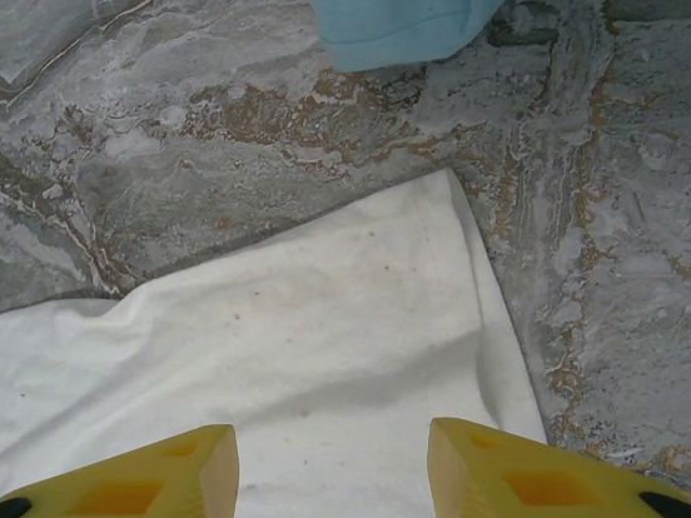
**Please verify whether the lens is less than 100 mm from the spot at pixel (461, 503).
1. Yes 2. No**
1.

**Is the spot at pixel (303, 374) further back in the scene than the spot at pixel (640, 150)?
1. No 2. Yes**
2.

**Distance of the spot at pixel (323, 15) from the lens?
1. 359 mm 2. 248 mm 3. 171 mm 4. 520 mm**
3.

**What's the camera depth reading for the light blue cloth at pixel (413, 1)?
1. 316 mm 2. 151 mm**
2.

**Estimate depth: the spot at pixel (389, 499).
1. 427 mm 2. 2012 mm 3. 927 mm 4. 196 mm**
4.

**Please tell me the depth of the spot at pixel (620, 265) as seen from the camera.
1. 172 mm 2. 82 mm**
1.

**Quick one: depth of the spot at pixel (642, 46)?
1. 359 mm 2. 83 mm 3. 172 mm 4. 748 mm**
3.

